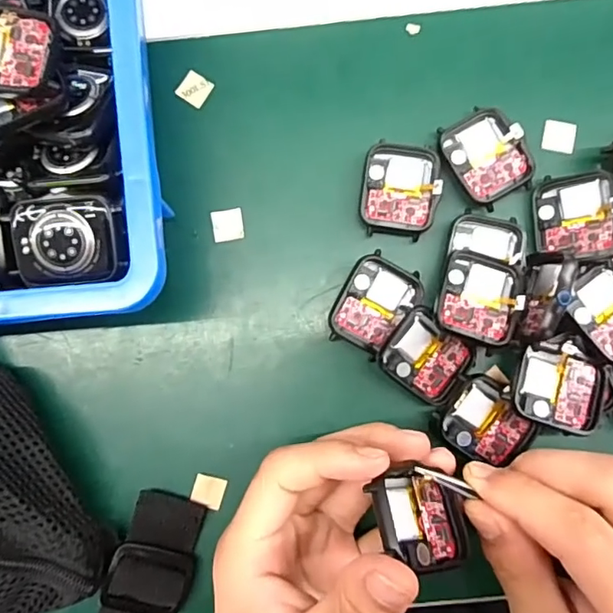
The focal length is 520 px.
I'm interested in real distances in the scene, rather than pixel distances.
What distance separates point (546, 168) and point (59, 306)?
23.8 cm

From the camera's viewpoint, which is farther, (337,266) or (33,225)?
(337,266)

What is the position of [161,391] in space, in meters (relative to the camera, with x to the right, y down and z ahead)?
(-0.074, 0.043, 0.266)

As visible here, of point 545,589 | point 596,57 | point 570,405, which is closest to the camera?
point 545,589

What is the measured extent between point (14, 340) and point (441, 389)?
21.4cm

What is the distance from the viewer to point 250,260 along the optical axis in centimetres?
27.1

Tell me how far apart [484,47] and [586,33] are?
0.051 metres

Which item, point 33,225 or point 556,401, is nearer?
point 33,225

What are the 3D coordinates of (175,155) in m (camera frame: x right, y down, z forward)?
(-0.069, -0.079, 0.273)

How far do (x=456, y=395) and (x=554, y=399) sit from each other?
0.144 ft

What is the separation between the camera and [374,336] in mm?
258

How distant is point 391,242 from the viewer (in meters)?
0.266

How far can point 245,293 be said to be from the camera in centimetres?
27.1

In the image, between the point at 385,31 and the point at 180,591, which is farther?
the point at 385,31

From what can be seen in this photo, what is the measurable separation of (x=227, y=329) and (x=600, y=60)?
23.6 cm

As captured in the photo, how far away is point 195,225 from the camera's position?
272mm

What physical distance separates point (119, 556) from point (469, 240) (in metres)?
0.224

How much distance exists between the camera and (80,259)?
21.1 cm

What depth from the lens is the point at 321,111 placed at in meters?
0.273

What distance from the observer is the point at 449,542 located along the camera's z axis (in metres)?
0.202

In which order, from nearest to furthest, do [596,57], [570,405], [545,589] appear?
[545,589] → [570,405] → [596,57]

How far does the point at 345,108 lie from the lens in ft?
0.893

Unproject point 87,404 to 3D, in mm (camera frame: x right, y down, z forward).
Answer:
(-113, 50, 270)
